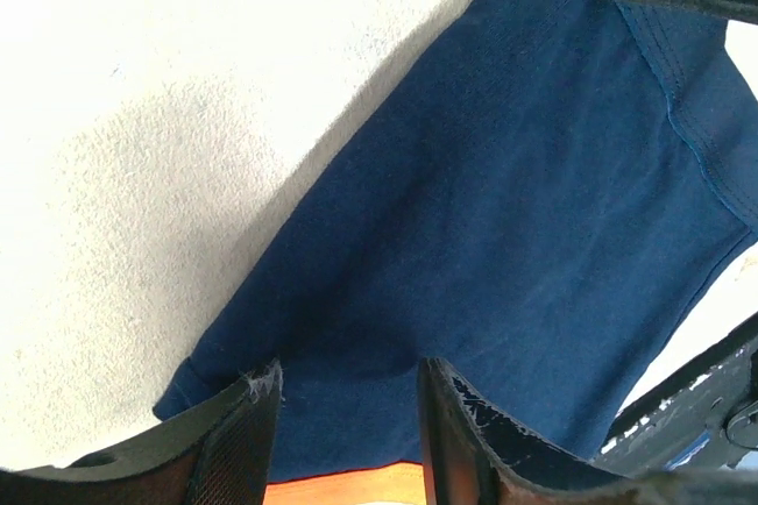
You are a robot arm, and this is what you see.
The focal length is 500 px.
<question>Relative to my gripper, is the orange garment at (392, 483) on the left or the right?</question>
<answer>Right.</answer>
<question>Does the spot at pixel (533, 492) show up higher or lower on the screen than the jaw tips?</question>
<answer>Lower.</answer>
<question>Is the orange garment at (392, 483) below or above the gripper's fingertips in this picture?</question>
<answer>Below.</answer>
